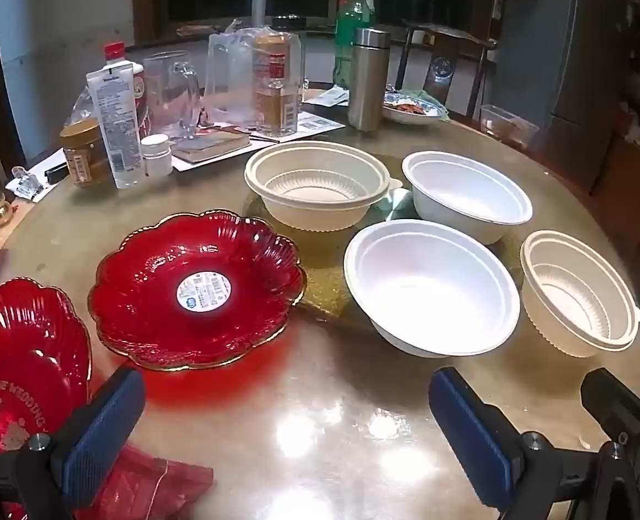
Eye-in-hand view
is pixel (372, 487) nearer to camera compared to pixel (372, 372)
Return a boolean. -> true
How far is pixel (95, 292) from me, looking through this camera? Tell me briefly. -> Depth: 20.3 cm.
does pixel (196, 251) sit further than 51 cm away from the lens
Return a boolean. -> false
